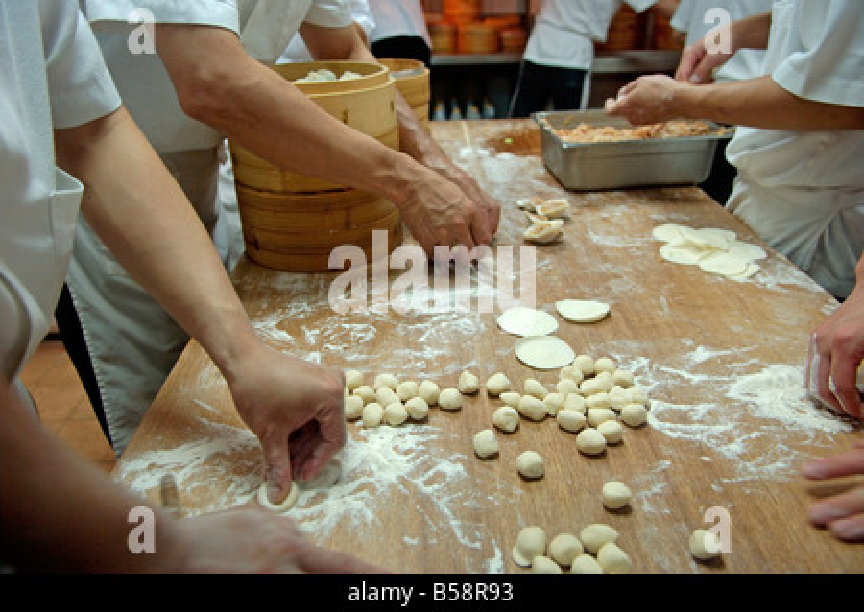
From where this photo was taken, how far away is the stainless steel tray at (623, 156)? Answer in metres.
roughly 1.536 m
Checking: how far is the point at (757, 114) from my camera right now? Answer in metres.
roughly 1.257 m
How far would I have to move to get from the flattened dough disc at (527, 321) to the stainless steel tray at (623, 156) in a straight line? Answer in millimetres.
roughly 571 mm
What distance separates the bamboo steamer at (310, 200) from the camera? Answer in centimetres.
roughly 122.2 cm
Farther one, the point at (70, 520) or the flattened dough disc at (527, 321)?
the flattened dough disc at (527, 321)
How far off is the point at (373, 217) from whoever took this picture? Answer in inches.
roughly 50.5 in
